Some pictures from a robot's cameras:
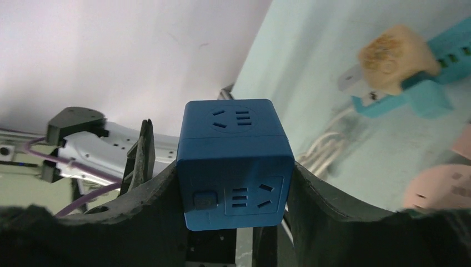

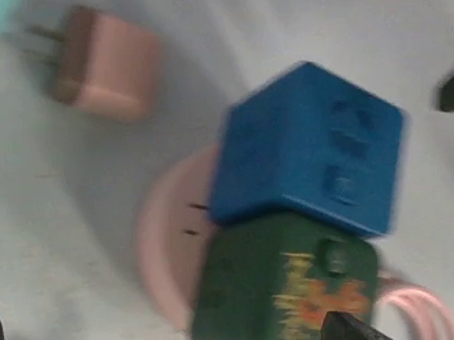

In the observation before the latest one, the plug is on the right.
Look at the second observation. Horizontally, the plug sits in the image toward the left.
